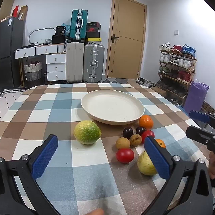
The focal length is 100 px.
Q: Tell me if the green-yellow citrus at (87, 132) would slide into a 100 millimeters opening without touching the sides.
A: Yes
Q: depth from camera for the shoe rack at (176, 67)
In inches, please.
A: Roughly 56.7 inches
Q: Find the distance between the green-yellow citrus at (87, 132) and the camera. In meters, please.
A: Roughly 0.204 meters
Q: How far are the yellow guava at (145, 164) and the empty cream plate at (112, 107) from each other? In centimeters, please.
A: Roughly 25.1 centimeters
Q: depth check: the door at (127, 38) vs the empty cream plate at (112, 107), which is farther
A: The door
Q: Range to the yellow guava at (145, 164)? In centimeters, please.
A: Roughly 14.8 centimeters
